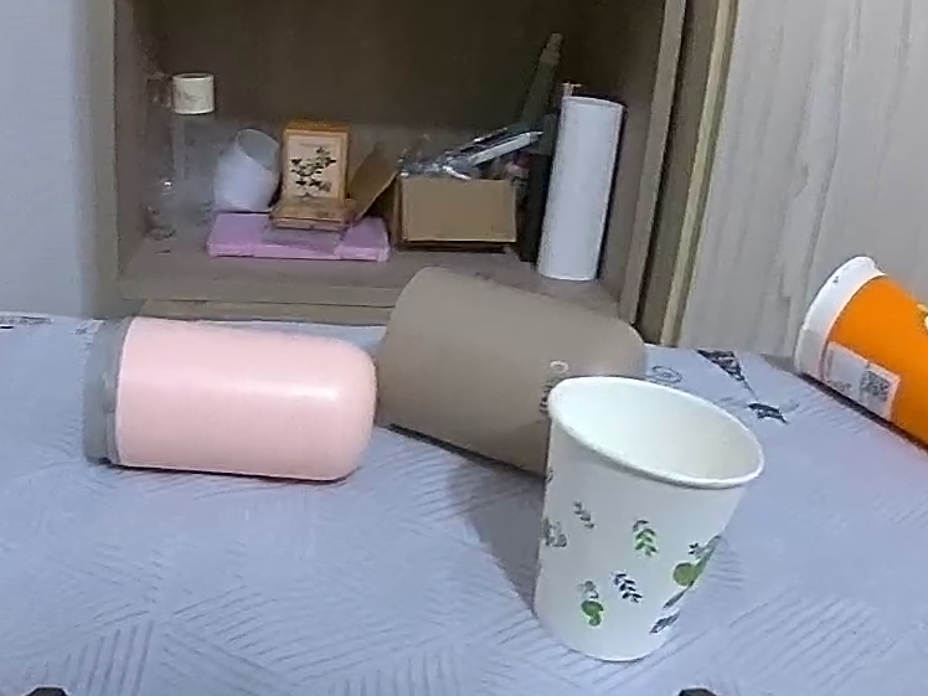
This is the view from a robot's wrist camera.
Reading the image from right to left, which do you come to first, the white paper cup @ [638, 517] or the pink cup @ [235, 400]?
the white paper cup
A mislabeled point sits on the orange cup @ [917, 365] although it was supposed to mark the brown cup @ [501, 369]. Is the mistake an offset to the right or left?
right
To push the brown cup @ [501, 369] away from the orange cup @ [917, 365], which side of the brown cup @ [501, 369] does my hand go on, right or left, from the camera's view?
right
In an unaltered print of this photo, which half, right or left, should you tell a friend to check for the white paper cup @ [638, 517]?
right
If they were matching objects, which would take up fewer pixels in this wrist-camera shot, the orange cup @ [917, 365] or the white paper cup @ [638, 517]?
the orange cup
